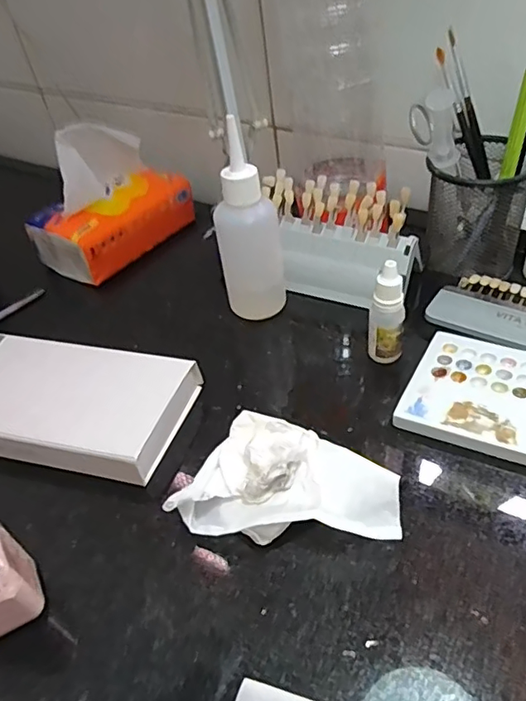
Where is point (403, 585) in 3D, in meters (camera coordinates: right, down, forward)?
(0.073, 0.122, 0.264)

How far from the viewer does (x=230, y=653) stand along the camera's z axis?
251mm

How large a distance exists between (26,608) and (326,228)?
0.345 m

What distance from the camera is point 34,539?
0.318m

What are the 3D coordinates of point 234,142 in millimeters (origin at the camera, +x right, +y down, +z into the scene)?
(-17, -137, 388)

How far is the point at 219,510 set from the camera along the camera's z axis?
0.311 meters

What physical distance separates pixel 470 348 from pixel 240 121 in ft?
1.013

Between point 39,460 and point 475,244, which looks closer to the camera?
point 39,460

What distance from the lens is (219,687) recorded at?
9.45 inches

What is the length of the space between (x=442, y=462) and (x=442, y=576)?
7.6 cm

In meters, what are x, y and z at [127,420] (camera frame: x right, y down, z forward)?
(-0.085, 0.046, 0.347)

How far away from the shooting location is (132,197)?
2.210ft

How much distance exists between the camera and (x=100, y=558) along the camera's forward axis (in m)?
0.304

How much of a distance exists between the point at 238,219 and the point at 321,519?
9.24 inches

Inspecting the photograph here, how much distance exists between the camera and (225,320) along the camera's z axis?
0.458 m

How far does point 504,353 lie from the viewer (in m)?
0.373

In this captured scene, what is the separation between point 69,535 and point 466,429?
0.813 ft

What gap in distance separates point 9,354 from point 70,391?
7.0 centimetres

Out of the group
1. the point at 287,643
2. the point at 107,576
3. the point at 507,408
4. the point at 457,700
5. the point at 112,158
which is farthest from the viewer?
the point at 112,158

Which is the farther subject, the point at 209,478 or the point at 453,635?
the point at 209,478

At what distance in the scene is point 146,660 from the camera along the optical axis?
0.254 m

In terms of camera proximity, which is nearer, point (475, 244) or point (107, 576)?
point (107, 576)

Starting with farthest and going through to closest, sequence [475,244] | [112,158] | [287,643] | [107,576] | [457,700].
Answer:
[112,158], [475,244], [107,576], [287,643], [457,700]
